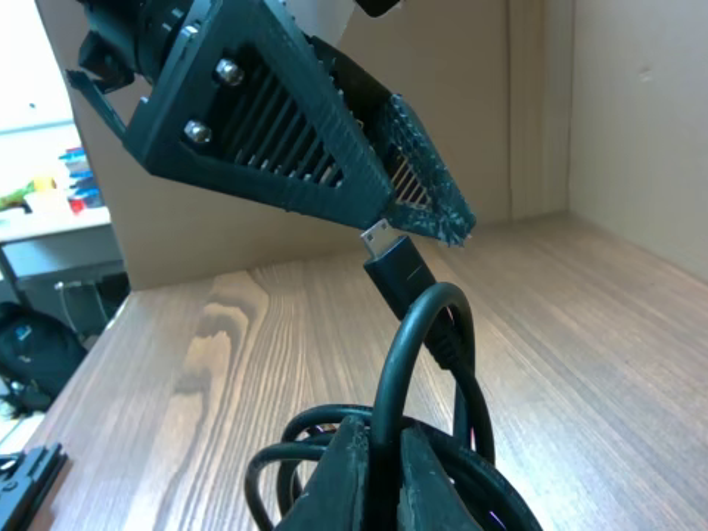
**what depth is the spot at pixel column 630, row 376 at
Report lengths in millimeters. Use a full sentence.**
Seen from the camera, the spot at pixel column 630, row 376 lies at a depth of 438 mm.

**Depth comparison between the spot at pixel column 74, row 289 and the spot at pixel column 129, row 342: which is farther? Use a full sentence.**
For the spot at pixel column 74, row 289 versus the spot at pixel column 129, row 342, the deeper object is the spot at pixel column 74, row 289.

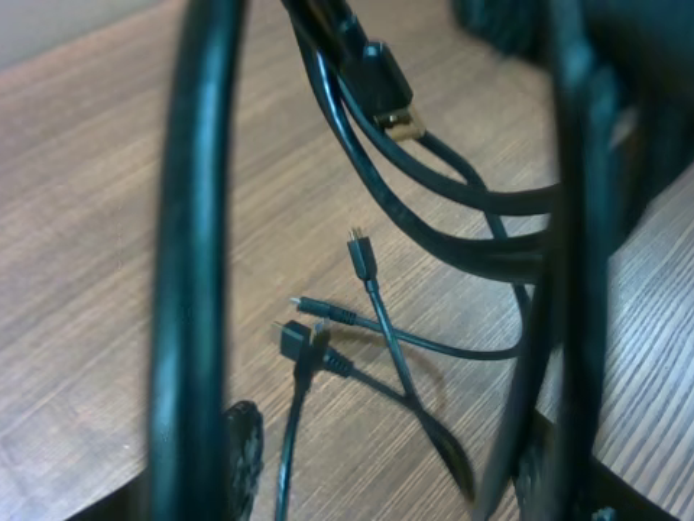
**what depth is the spot at pixel column 544, row 450 at
Report lengths in millimeters. Use a full sentence.**
Seen from the camera, the spot at pixel column 544, row 450 lies at a depth of 73 mm.

**Depth comparison between the spot at pixel column 363, row 261 and the spot at pixel column 61, row 60: which is farther? Use a full sentence.**
For the spot at pixel column 363, row 261 versus the spot at pixel column 61, row 60, the deeper object is the spot at pixel column 61, row 60.

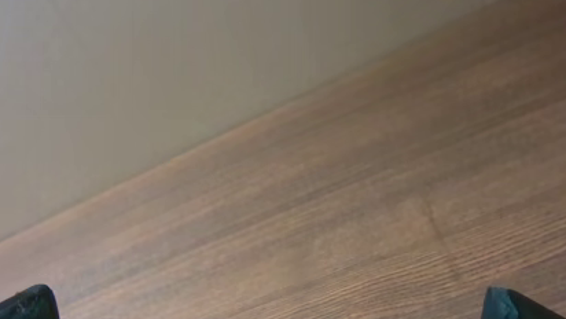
**what depth is the spot at pixel column 219, row 194 at
Report lengths in millimeters. Use a full sentence.**
Seen from the camera, the spot at pixel column 219, row 194 lies at a depth of 499 mm.

**Depth comparison between the spot at pixel column 264, row 150 and the spot at pixel column 151, row 147: which is farther? Use a full sentence.**
For the spot at pixel column 264, row 150 versus the spot at pixel column 151, row 147, the deeper object is the spot at pixel column 151, row 147.

